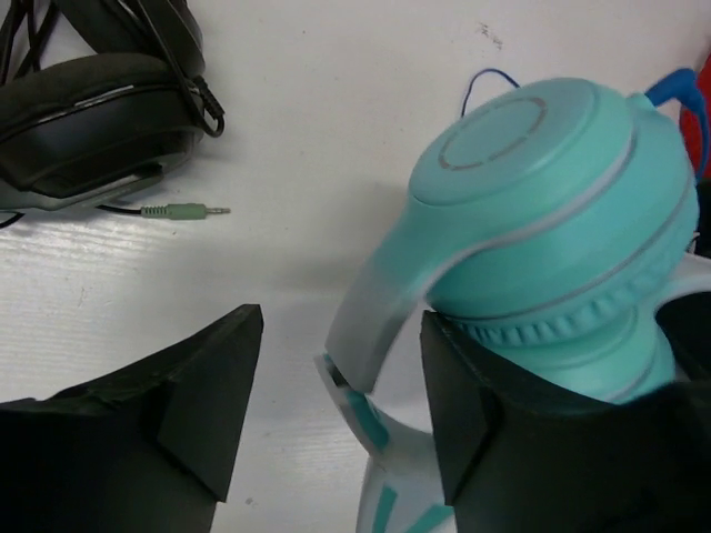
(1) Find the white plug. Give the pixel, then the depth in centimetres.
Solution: This photo doesn't show any white plug.
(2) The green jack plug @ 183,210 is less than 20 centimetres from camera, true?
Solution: No.
